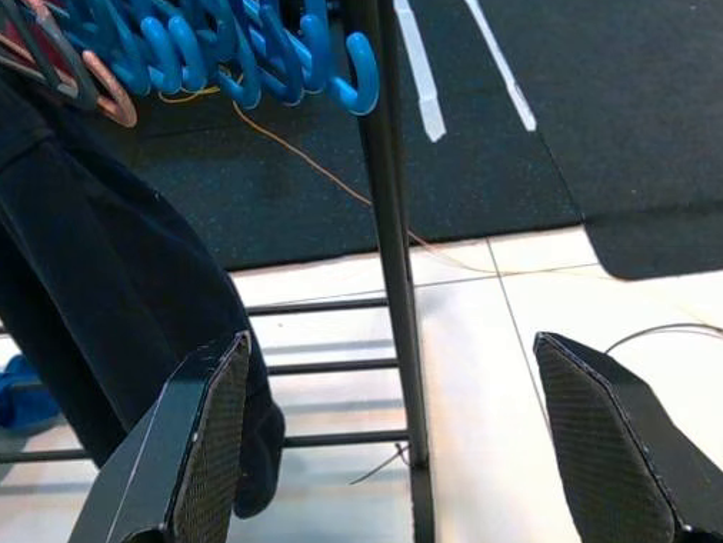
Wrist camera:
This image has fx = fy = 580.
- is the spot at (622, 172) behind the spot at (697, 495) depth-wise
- yes
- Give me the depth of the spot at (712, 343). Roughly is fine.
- The distance from the camera to the spot at (712, 343) is 94 cm.
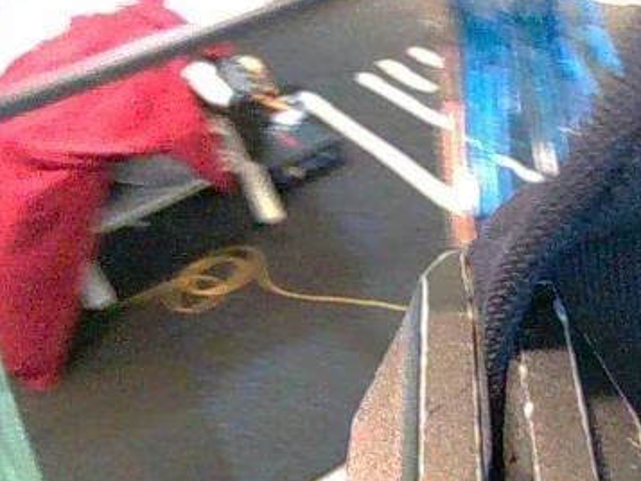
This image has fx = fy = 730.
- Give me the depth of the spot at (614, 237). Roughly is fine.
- The distance from the camera to the spot at (614, 237) is 8 cm.
